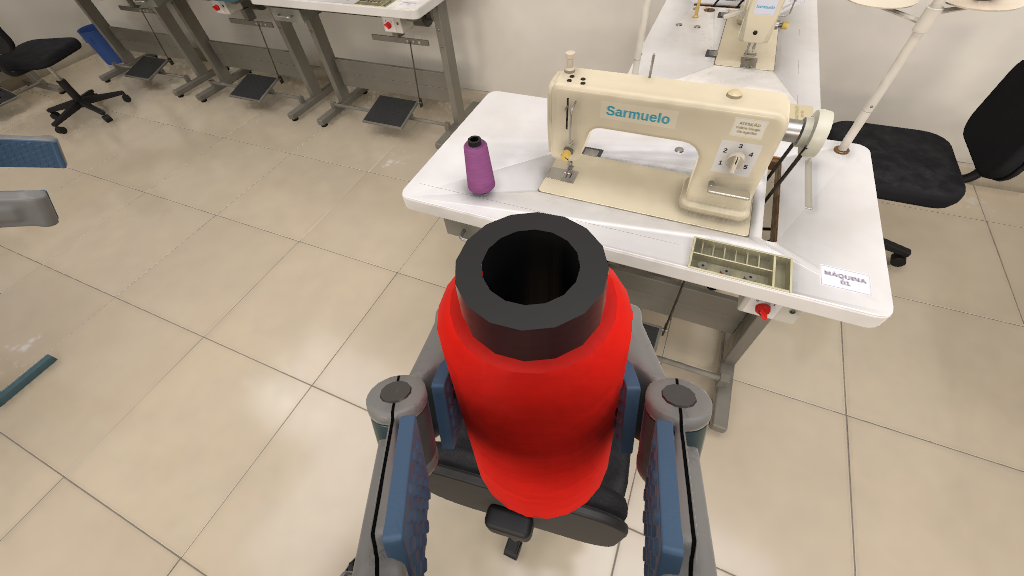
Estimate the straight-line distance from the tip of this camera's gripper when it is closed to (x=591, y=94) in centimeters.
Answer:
79.9

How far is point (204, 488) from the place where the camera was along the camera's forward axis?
1.351m

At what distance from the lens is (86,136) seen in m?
2.873

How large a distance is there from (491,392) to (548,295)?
0.036 meters

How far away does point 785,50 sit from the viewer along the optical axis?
1351 millimetres

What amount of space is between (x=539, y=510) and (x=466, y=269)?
111 millimetres

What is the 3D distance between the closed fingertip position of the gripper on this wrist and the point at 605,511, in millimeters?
547

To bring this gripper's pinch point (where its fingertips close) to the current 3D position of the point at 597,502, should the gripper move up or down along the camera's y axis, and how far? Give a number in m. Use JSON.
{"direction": "down", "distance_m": 0.284}

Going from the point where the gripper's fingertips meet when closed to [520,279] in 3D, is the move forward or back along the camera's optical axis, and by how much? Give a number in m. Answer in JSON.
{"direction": "back", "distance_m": 0.031}

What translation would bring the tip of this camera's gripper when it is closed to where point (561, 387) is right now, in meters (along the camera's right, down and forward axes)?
(0.002, -0.002, -0.055)

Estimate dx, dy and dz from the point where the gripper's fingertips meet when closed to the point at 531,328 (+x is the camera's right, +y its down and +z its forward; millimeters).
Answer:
(-5, -15, -62)

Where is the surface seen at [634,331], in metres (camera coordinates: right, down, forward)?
(0.037, 0.013, 0.122)

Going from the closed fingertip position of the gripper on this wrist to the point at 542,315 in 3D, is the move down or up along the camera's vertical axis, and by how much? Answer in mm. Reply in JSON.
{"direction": "up", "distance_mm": 17}

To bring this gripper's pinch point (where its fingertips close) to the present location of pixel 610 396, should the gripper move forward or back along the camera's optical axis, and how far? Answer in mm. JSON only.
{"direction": "back", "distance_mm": 40}

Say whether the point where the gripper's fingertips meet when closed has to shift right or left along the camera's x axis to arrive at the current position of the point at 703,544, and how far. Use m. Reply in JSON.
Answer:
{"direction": "right", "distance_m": 0.026}

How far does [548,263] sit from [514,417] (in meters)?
0.036

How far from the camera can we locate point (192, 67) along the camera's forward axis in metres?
3.170

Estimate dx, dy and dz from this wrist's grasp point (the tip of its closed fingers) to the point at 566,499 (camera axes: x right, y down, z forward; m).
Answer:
(0.011, 0.052, 0.006)

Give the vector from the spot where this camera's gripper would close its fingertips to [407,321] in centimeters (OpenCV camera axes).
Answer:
(-45.1, 12.0, 157.3)

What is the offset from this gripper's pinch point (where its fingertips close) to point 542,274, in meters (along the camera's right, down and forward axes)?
(-0.001, -0.025, -0.033)
